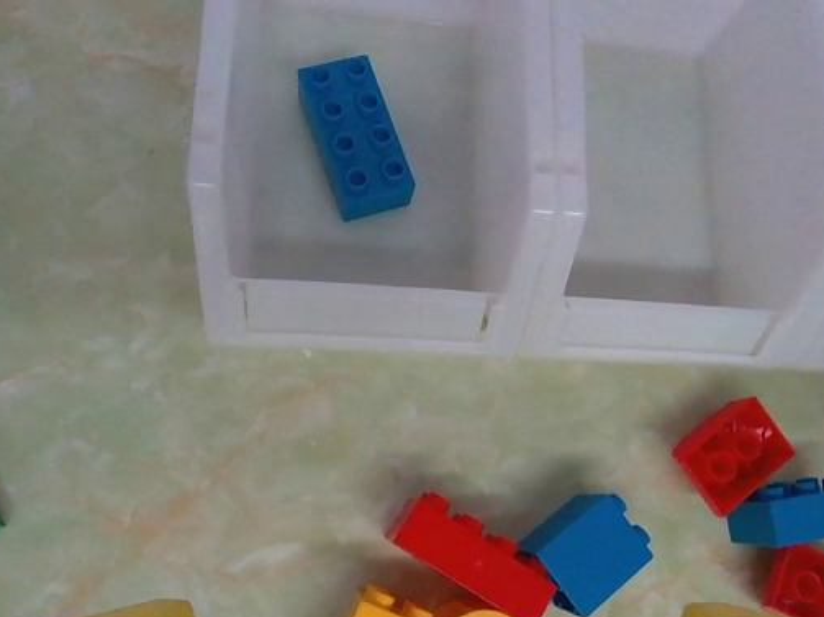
**Question:** Which way does the studded blue plastic brick at x=806, y=511 slide in the picture if it's pulled away from the blue lego at x=343, y=102, right or left?
**Answer:** right

**Question:** Of the two ends of the x-interval covering the blue lego at x=343, y=102 and the studded blue plastic brick at x=806, y=511, which, right or left, is set by the blue lego at x=343, y=102?
**Answer:** left

